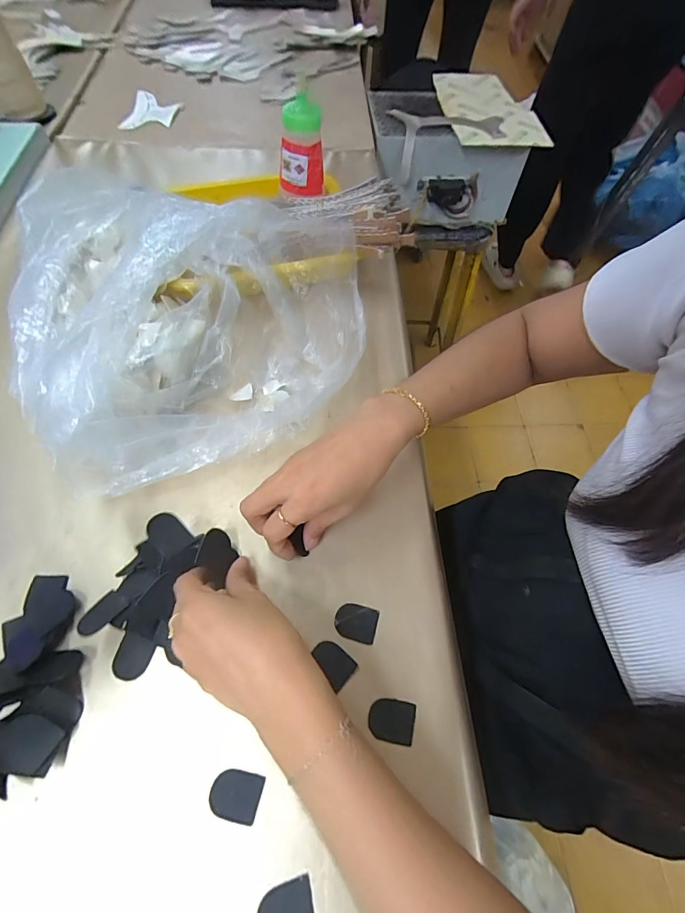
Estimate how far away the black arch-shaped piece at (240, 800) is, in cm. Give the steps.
Edge pixels: (242, 770), (227, 821)
Actual size ≈ 3.7 cm
Size in the image = √((242 - 227)² + (821 - 770)²) = 53 px
Focal length ≈ 390 px
Distance = focal length · actual size / size in the image = 390 · 3.7 / 53 = 27.2 cm
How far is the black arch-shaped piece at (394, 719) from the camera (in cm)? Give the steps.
Edge pixels: (391, 698), (392, 744)
Actual size ≈ 3.4 cm
Size in the image = √((392 - 391)² + (744 - 698)²) = 46 px
Distance = focal length · actual size / size in the image = 390 · 3.4 / 46 = 28.8 cm
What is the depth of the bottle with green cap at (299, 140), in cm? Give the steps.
Edge pixels: (302, 84), (301, 198)
Actual size ≈ 13.7 cm
Size in the image = √((302 - 301)² + (198 - 84)²) = 114 px
Distance = focal length · actual size / size in the image = 390 · 13.7 / 114 = 46.9 cm
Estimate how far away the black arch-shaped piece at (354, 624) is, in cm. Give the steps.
Edge pixels: (334, 618), (376, 629)
Actual size ≈ 3.6 cm
Size in the image = √((376 - 334)² + (629 - 618)²) = 43 px
Distance = focal length · actual size / size in the image = 390 · 3.6 / 43 = 32.7 cm
